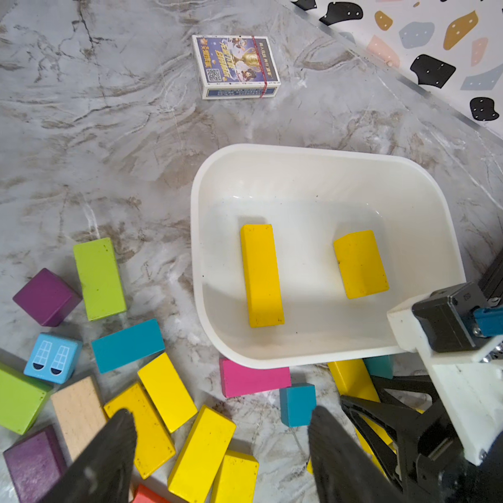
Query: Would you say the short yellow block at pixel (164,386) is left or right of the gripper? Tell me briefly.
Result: Pretty sure it's left.
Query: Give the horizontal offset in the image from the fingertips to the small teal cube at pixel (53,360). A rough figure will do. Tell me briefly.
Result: Best guess: 12 cm to the left.
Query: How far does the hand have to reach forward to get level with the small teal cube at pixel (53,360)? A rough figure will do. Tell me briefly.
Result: 9 cm in the pointing direction.
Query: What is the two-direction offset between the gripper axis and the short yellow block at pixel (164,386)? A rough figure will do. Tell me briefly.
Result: Shift 4 cm to the left and 9 cm down.
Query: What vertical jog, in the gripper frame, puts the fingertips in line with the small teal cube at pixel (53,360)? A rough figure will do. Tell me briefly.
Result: You'd move 6 cm down.
